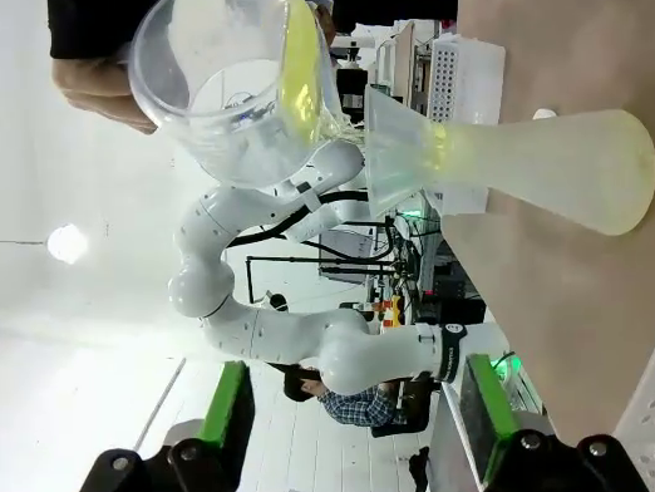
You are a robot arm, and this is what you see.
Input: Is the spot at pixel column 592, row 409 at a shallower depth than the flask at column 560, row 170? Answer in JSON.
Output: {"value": false}
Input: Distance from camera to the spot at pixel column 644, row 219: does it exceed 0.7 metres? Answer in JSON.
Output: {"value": false}
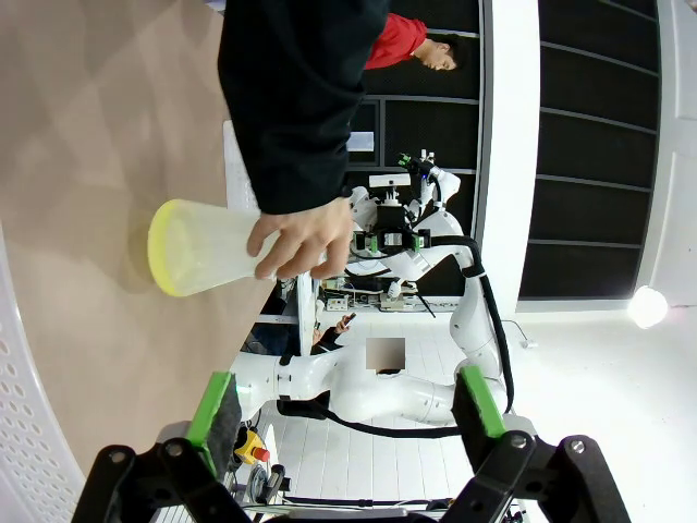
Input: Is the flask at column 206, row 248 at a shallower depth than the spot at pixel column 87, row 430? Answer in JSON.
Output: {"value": false}
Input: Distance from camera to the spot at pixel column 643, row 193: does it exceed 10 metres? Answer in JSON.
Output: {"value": false}
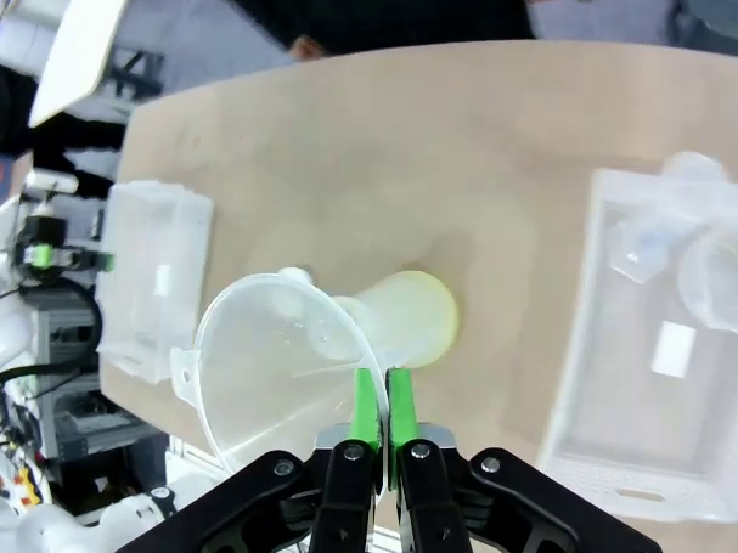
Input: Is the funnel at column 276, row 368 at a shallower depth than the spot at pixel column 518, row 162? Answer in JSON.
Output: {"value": true}
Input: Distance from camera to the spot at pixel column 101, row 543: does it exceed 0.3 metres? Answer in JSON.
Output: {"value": true}
